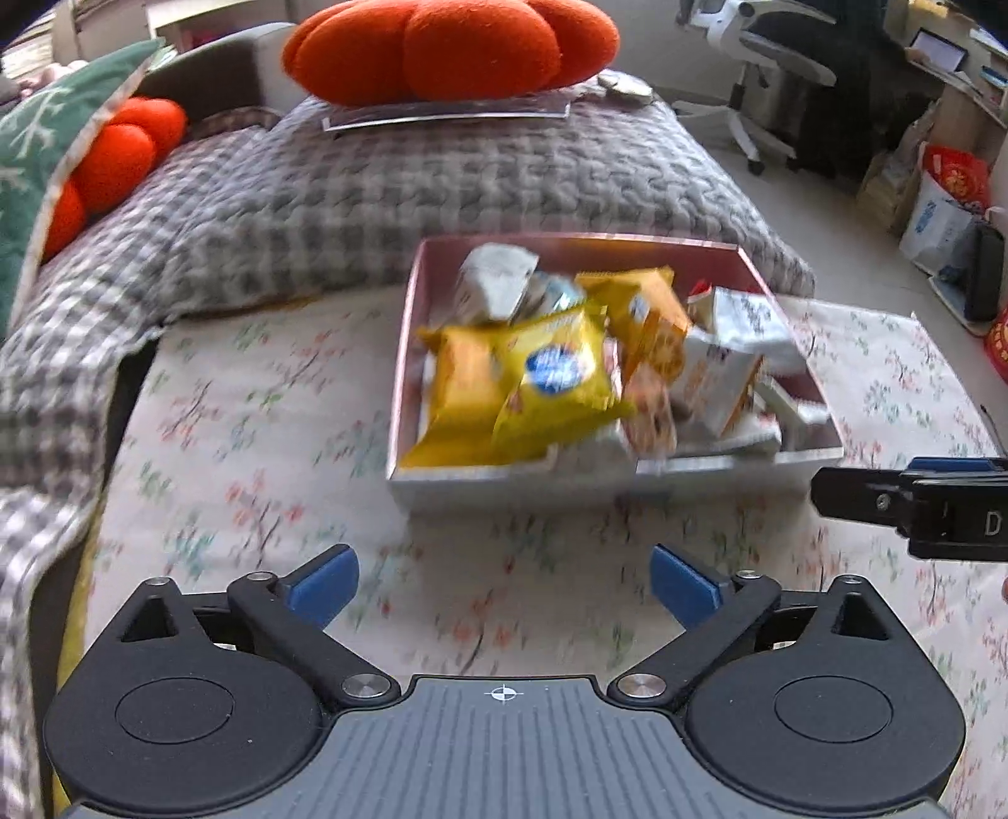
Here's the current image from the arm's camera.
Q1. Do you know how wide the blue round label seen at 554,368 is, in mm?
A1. 22

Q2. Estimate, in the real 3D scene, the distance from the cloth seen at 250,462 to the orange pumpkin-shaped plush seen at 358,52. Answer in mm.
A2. 355

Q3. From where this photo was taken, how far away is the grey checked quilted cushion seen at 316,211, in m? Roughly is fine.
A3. 0.31

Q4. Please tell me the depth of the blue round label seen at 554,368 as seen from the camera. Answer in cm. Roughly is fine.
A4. 20

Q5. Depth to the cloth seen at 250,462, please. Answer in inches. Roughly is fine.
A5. 10

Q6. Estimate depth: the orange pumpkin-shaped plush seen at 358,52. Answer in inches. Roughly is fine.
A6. 12

